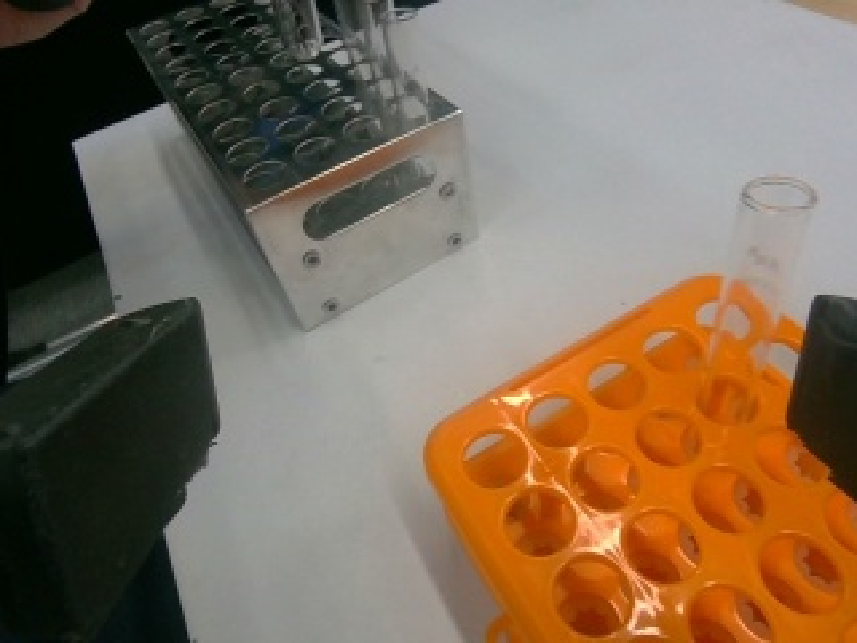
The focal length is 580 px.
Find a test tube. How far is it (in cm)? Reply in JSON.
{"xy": [777, 196], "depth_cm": 12.7}
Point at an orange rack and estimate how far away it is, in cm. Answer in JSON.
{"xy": [660, 526], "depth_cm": 15.2}
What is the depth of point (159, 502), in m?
0.071
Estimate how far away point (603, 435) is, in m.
0.169
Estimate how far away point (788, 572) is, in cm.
14.0
